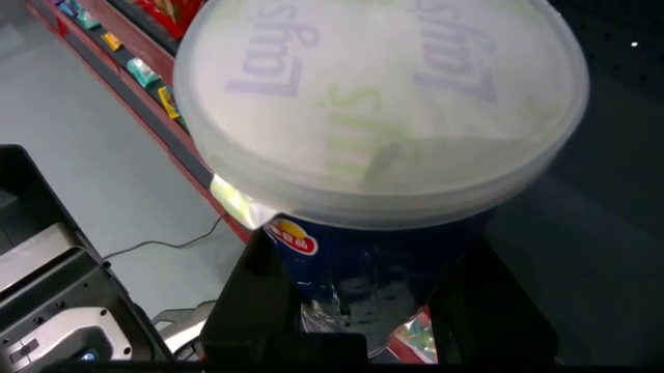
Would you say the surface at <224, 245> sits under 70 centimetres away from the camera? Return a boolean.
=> false
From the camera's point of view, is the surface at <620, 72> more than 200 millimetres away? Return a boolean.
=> true
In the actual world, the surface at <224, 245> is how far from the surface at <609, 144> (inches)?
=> approx 45.9 inches
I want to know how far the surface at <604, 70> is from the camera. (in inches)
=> 13.4 inches.
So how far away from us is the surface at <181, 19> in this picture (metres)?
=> Around 0.435 metres.
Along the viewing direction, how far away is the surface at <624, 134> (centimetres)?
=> It's 30.6 centimetres away.
